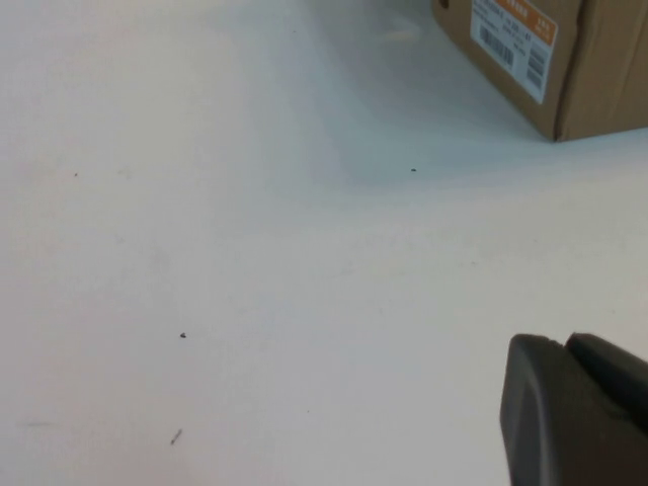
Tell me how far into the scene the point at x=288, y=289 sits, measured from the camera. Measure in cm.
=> 29.6
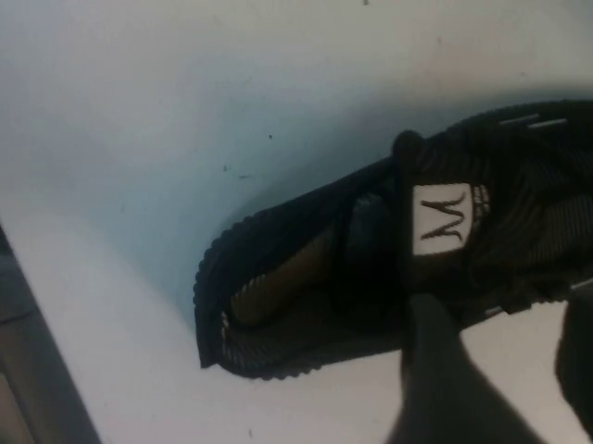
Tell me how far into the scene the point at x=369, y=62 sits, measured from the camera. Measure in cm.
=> 32.4
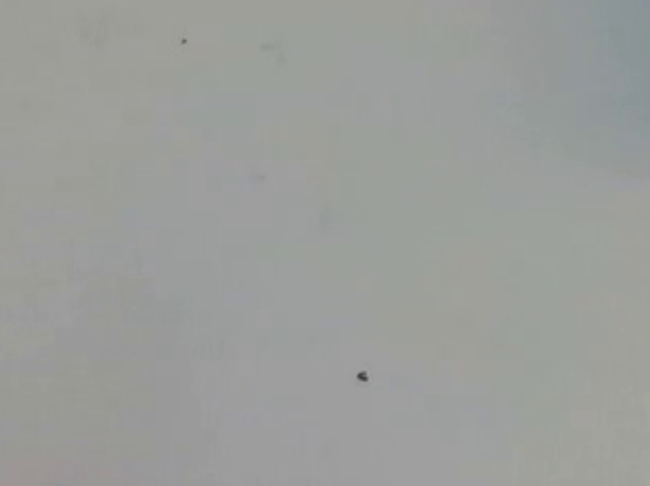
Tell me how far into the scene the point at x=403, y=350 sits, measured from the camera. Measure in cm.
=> 29.3
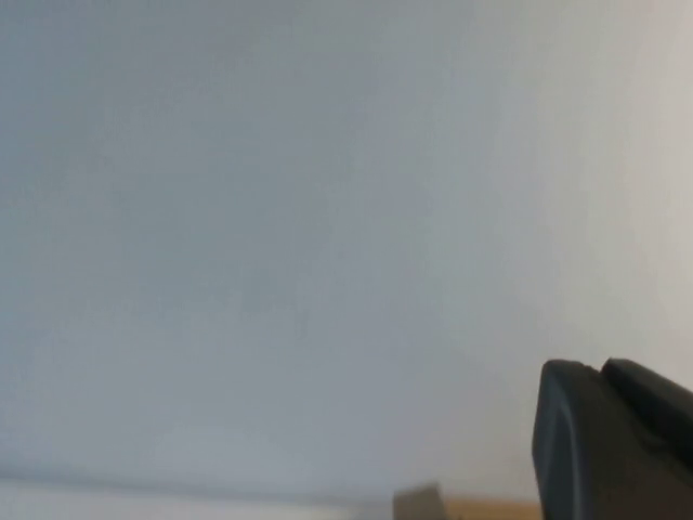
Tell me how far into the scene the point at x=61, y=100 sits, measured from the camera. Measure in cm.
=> 68.0
